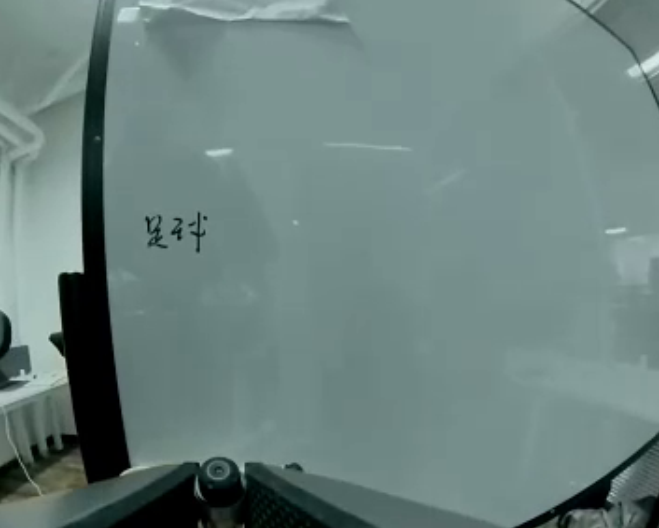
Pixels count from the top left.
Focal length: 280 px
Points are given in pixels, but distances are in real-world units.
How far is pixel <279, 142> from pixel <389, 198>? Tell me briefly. About 10 centimeters, straight-line.
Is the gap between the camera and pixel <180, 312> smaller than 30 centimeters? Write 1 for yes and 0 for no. 1
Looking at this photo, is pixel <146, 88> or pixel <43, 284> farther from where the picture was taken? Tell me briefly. pixel <43, 284>
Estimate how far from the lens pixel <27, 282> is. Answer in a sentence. Pixel <27, 282> sits about 145 centimeters away.
